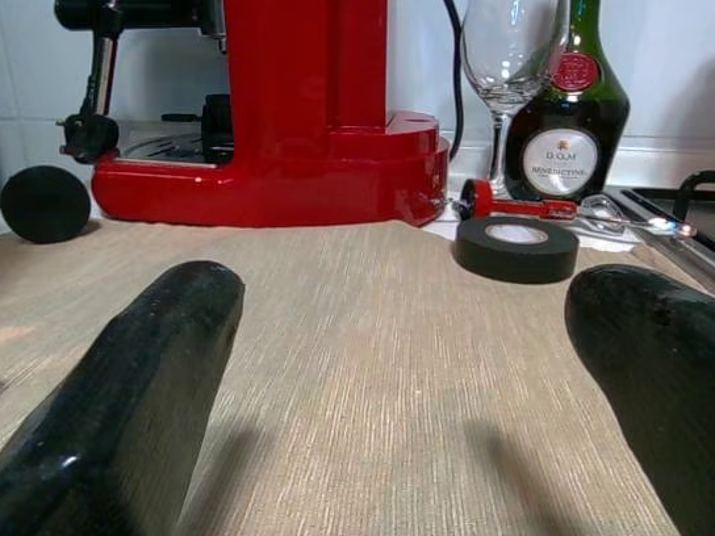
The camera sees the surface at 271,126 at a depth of three hundred thirty-four millimetres.
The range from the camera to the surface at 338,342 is two hundred fourteen millimetres.
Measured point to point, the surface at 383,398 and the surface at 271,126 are two hundred fifteen millimetres apart.
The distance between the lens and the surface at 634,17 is four hundred fifty-five millimetres.
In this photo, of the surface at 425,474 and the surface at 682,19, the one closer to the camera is the surface at 425,474.
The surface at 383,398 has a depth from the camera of one hundred seventy-nine millimetres.
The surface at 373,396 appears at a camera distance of one hundred eighty-one millimetres.
